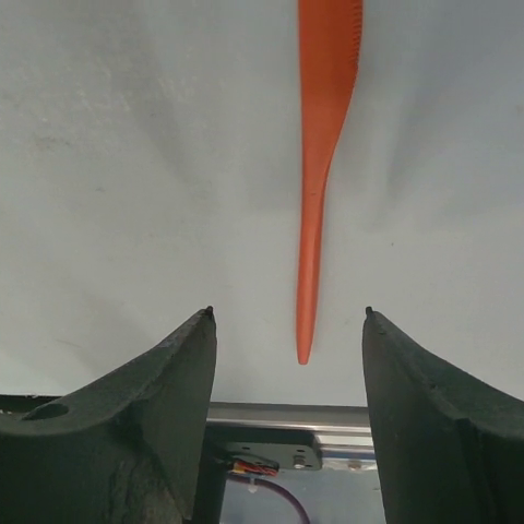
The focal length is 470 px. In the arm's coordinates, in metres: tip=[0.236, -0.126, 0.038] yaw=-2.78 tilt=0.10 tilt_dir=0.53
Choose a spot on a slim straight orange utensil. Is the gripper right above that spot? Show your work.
Slim straight orange utensil: at (332, 84)
Going straight down, the gripper lands at: (296, 249)
Error right in the picture ~ 0.007 m
Error up in the picture ~ 0.065 m
Picture right, in the arm's axes = (cos(yaw), sin(yaw)) = (cos(-2.78), sin(-2.78)) = (-0.935, -0.354)
Picture up, in the arm's axes = (-sin(yaw), cos(yaw)) = (0.354, -0.935)
Move = error right * picture right + error up * picture up = 0.007 * (-0.935, -0.354) + 0.065 * (0.354, -0.935) = (0.016, -0.063) m
New position = tip + move = (0.236, -0.126) + (0.016, -0.063) = (0.252, -0.189) m
Length of the move = sqrt(0.016**2 + (-0.063)**2) = 0.065 m
Lined up (within 0.02 m)? 0.065 >= 0.02, so no
